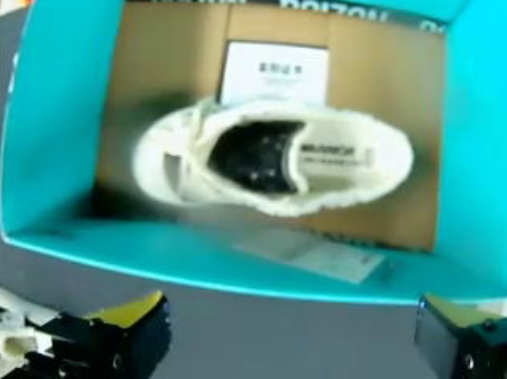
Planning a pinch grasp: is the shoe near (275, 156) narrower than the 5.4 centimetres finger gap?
No.
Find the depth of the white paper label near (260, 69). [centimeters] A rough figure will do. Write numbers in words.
Thirty-four centimetres.
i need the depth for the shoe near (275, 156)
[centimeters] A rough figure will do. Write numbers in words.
Twenty-six centimetres.
